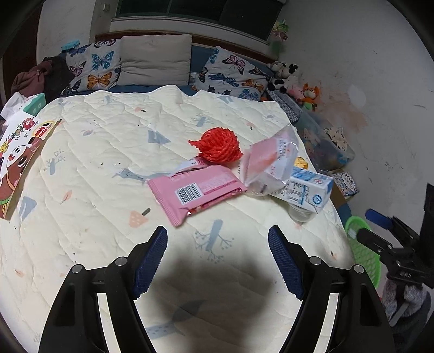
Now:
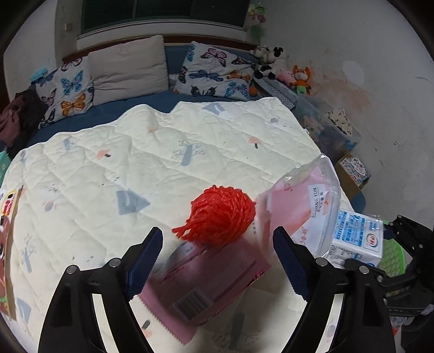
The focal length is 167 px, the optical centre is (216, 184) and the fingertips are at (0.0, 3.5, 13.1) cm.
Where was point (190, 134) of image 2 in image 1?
[204, 111]
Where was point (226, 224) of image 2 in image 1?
[220, 143]
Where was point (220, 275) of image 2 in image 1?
[211, 180]
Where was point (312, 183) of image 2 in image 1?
[279, 138]
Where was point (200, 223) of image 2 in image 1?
[203, 141]
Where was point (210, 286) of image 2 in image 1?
[203, 184]
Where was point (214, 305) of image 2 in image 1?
[203, 197]
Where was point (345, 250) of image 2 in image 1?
[297, 183]
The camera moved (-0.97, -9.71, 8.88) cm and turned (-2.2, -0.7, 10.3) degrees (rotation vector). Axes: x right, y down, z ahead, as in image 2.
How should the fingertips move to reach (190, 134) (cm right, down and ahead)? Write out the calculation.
In image 1: (204, 111)
Lens distortion: too large to triangulate
Estimated depth ≈ 28.6 cm
Right of the camera ≈ -4.7 cm
Down from the camera ≈ -8.9 cm
Offset = (right, down, depth) − fingertips = (-4.7, -8.9, 28.6) − (0.0, 3.5, 13.1) = (-4.7, -12.4, 15.5) cm
Between the fingers? no
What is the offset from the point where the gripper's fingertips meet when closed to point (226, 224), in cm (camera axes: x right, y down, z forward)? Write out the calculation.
In image 1: (220, 143)
Lens distortion: small
With the camera's turn undone = (220, 143) rotated by (2.2, 0.7, -10.3) degrees = (214, 136)
Parallax in y = 136 − 224 = -88 px
Pixels from centre = 136 − 184 = -48 px
Depth = (focal length × move down − pixels from centre × move ahead) / parallax = (167 × (-9.71) − (-48) × 8.88) / (-88) = (-1621.57 − (-426.24)) / (-88) = -1195.33 / (-88) = 13.6 cm
Right of the camera = (x − centre x) × depth / focal length = (226 − 216) × 13.6 / 167 = 0.8 cm
Down from the camera = (y − centre y) × depth / focal length = (224 − 184) × 13.6 / 167 = 3.3 cm
Offset = (right, down, depth) − fingertips = (0.8, 3.3, 13.6) − (0.0, 3.5, 13.1) = (0.8, -0.2, 0.5) cm
Between the fingers? yes
